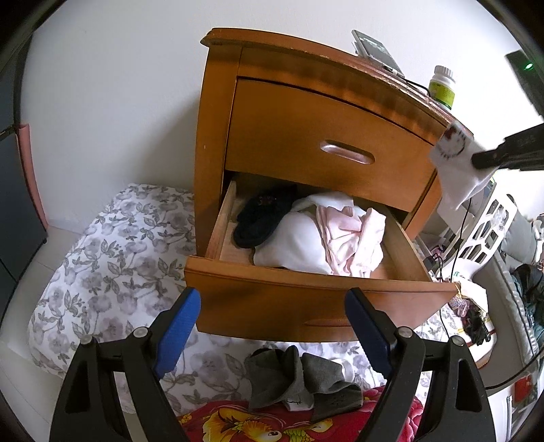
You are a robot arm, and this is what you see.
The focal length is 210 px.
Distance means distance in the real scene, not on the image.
The segment joining point column 149, row 272 and point column 388, row 298 has a length of 19.4 inches.
Given point column 296, row 120 and point column 388, row 298, the farther one from the lens is point column 296, row 120.
The depth of point column 309, row 138 is 11.2 inches.
The distance from the camera to point column 276, row 91 is 9.4 inches.
The camera depth at point column 291, row 302 is 8.0 inches.
From the lens, point column 149, row 272 is about 17.4 inches away.
Between point column 276, row 91 and point column 291, row 302, the distance is 10.5 inches.
The camera is separated from point column 291, row 367 by 10.9 inches.
